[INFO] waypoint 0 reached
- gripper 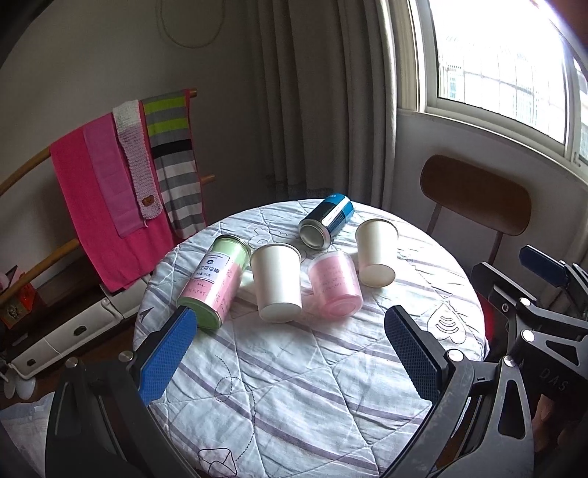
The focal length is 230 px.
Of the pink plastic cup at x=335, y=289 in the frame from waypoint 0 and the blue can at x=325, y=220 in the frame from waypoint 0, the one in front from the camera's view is the pink plastic cup.
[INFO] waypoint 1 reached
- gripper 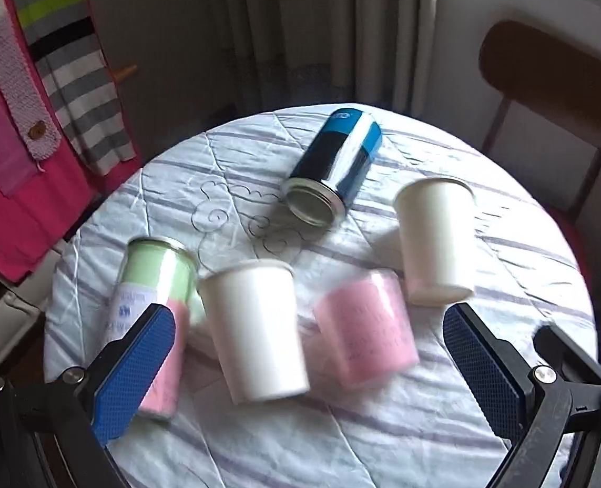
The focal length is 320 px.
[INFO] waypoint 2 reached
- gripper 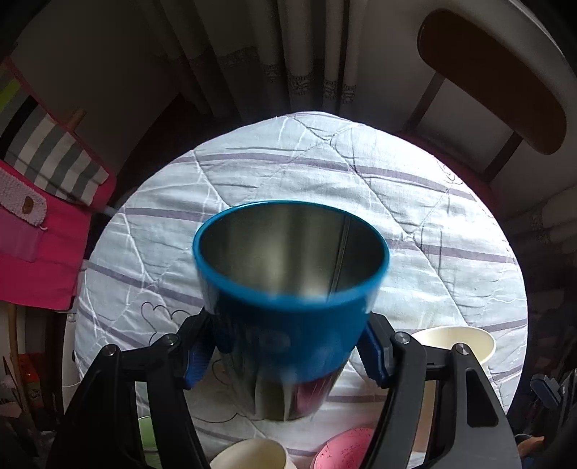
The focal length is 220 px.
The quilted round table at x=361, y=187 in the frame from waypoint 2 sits 18 centimetres from the camera.
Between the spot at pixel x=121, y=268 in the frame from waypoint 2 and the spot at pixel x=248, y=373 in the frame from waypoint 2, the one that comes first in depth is the spot at pixel x=248, y=373 in the frame from waypoint 2.
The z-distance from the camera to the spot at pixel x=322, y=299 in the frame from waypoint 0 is 25 centimetres.
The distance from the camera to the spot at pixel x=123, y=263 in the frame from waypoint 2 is 18 centimetres.
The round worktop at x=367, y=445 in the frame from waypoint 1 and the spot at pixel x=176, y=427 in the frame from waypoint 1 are 14 centimetres apart.
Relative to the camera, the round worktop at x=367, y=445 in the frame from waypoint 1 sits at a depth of 19 centimetres.
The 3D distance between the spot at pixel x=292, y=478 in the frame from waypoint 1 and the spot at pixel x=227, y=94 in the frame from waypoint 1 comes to 145 centimetres.
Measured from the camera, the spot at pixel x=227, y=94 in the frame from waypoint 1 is 132 centimetres away.
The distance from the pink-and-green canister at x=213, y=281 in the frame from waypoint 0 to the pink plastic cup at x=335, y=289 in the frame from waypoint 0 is 15 centimetres.
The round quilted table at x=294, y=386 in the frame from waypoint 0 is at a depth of 20 centimetres.
